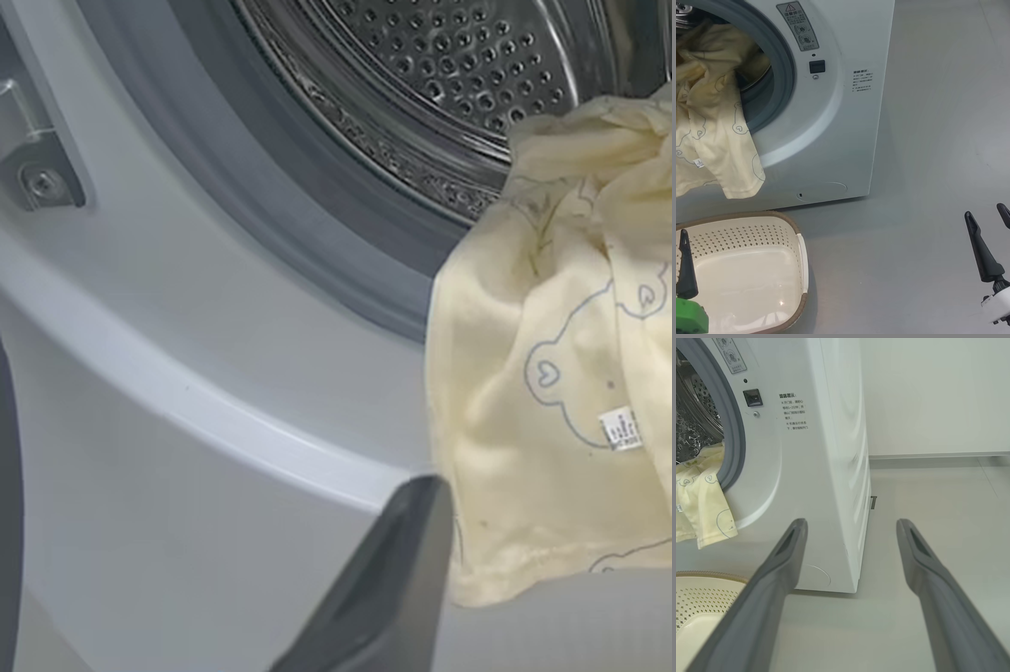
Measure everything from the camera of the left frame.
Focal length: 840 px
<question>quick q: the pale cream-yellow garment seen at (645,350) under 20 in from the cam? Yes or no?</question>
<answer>yes</answer>
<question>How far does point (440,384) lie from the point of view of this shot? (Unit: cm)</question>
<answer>about 30.8 cm</answer>
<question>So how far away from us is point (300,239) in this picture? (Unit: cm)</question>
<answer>about 31.3 cm</answer>
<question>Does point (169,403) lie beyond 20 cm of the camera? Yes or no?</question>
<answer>yes</answer>
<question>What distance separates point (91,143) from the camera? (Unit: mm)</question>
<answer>about 306 mm</answer>
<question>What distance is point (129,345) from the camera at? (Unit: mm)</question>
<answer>about 346 mm</answer>
